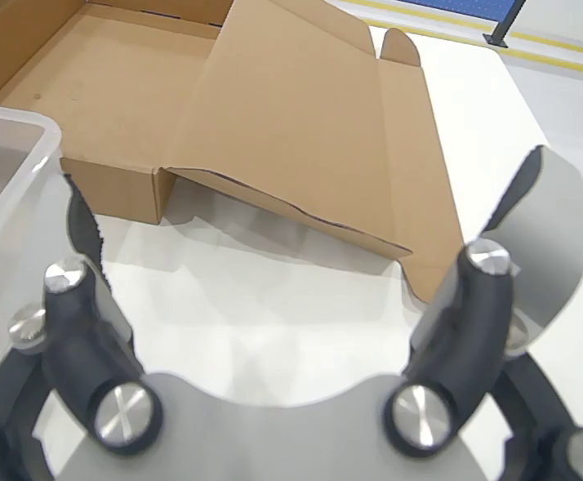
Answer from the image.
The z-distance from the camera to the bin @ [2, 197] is 202 mm.
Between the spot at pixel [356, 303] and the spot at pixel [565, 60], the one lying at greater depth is the spot at pixel [565, 60].
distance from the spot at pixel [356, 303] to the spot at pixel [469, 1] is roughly 2572 mm
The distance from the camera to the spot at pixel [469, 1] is 2136 mm.
